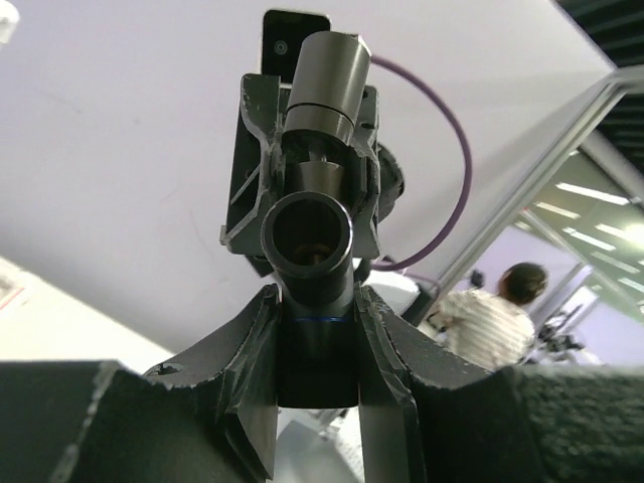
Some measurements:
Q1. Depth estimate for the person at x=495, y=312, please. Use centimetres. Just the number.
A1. 184.3

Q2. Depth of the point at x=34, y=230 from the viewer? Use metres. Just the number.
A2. 0.714

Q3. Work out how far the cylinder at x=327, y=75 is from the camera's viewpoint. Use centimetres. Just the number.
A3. 15.3

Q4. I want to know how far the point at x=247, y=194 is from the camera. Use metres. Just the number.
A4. 0.220

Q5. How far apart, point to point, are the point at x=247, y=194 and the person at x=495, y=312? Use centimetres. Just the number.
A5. 186.0

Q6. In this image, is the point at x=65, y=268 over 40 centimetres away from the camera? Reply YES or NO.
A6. YES

